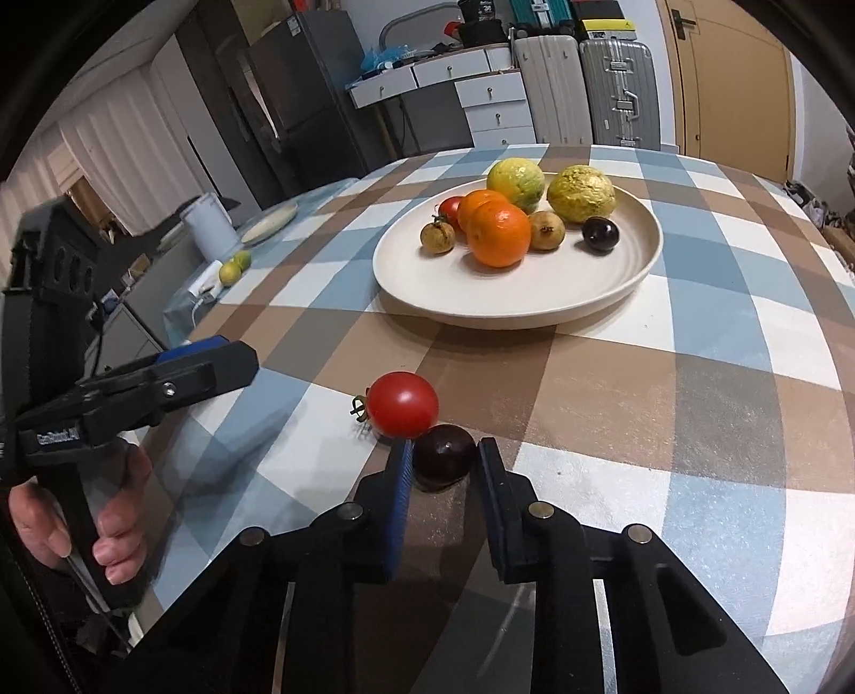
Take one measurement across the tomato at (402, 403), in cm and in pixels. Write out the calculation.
Real span ≈ 3.1 cm
Endpoints: (375, 428), (428, 382)
Span in pixels = √((428 - 375)² + (428 - 382)²) = 70 px
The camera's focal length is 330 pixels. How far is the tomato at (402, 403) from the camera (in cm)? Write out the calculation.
Distance = focal length × real span / span in pixels = 330 × 3.1 / 70 = 14.6 cm
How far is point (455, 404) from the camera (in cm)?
16.5
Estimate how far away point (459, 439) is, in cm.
12.8
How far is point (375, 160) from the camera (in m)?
2.097
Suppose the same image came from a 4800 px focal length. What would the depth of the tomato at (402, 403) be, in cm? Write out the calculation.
Distance = focal length × real span / span in pixels = 4800 × 3.1 / 70 = 212.6 cm
